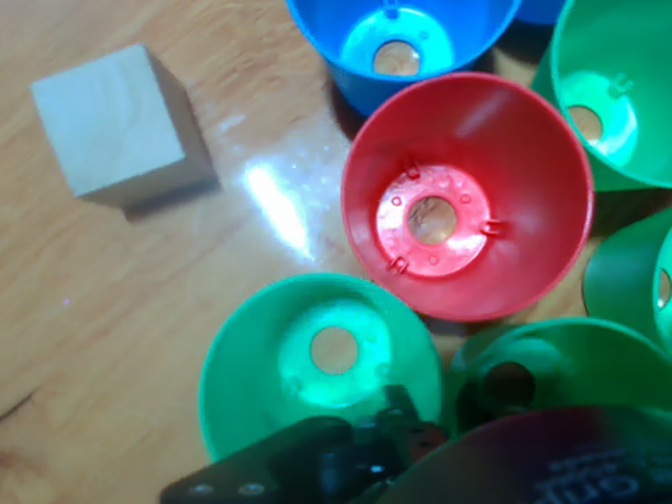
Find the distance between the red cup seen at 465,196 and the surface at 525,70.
about 6.7 centimetres
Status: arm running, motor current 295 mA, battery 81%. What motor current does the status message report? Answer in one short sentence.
The motor current is 295 mA.
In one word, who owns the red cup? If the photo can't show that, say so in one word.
Unknown
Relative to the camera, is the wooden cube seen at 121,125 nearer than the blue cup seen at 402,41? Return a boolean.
true
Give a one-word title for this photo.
Cups
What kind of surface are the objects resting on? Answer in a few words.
A wooden-looking tabletop
